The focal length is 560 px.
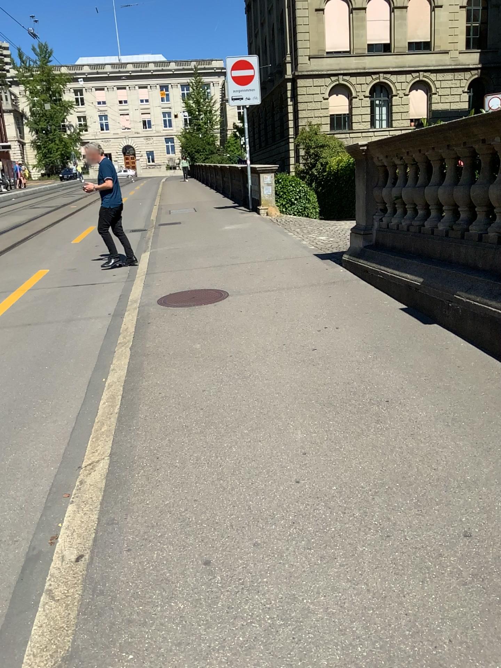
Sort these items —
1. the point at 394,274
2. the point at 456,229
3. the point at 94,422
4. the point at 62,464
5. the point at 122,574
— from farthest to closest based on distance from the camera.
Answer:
the point at 394,274
the point at 456,229
the point at 94,422
the point at 62,464
the point at 122,574

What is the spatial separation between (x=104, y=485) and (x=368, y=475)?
3.86ft

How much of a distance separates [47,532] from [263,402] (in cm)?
132

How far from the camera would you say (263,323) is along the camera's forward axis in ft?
14.8

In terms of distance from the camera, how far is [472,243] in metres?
4.13

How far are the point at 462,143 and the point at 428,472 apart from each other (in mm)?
2892

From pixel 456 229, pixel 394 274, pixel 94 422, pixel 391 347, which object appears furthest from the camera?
pixel 394 274

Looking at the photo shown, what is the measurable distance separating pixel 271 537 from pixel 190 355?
208 cm

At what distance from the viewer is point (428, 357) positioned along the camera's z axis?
3.59m

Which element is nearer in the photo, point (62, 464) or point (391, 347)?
point (62, 464)

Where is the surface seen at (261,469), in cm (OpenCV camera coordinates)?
(4, 62, 251)

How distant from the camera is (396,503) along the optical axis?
2188 mm

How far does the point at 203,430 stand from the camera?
9.53 ft

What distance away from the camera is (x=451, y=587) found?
1.76 metres

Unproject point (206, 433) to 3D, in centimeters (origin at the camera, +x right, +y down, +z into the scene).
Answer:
(-24, 52, 288)

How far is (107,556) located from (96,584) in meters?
0.14

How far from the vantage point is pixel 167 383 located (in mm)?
3547

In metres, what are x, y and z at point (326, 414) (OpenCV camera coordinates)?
(0.40, 0.44, 2.96)

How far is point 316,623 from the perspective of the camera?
1672 millimetres

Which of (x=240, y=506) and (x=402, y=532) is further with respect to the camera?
(x=240, y=506)

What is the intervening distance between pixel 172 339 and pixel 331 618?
2.90 meters

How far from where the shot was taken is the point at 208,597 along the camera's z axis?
1804 millimetres
